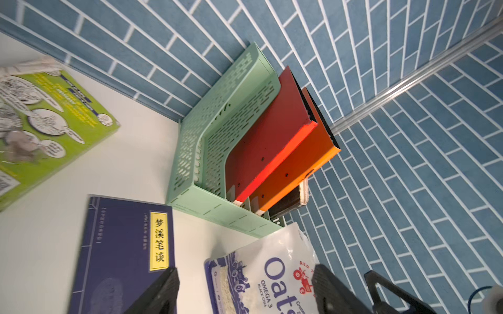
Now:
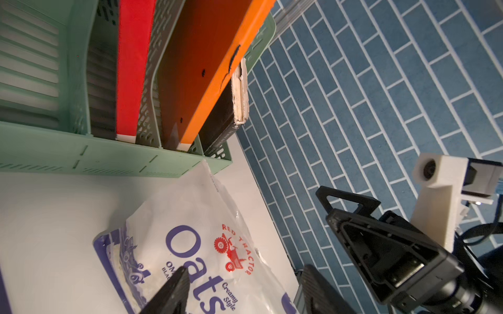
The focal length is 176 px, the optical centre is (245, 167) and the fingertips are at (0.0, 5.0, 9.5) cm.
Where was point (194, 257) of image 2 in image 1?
[279, 280]
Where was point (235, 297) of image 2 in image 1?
[304, 312]
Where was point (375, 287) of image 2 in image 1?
out of view
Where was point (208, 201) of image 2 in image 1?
[294, 246]
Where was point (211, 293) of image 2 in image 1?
[288, 307]
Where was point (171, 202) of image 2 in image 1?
[273, 242]
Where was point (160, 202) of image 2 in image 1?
[267, 241]
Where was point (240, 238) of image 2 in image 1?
[312, 270]
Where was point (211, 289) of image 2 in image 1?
[289, 304]
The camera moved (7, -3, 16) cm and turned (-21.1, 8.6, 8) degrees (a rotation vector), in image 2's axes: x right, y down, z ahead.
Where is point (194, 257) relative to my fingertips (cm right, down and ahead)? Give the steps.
Same point in image 1: (279, 280)
Lens distortion: small
Without the rotation = (279, 280) rotated by (21.1, -8.6, -8) degrees = (258, 199)
Parallax in x = 258 - 194 = 64 px
Pixels from centre = 258 - 245 = 13 px
Depth = (focal length * move right - pixels from centre * move ahead) / parallax = (176 * 7 - 13 * 16) / 64 = (1232 - 208) / 64 = 1024 / 64 = 16.0 cm
Right of the camera: about -4.6 cm
Down from the camera: about 7.5 cm
Offset = (right, down, depth) - fingertips = (-4.6, 7.5, 16.0) - (0.0, 5.0, 9.5) = (-4.6, 2.5, 6.5) cm
Between the fingers? no
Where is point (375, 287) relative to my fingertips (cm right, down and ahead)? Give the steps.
Same point in image 1: out of view, so can't triangulate
Depth by eye: about 15.3 cm
Right of the camera: about 11.4 cm
Down from the camera: about 9.7 cm
Offset = (right, down, depth) - fingertips = (11.4, 9.7, 15.3) - (0.0, 5.0, 9.5) = (11.4, 4.7, 5.8) cm
Between the fingers? no
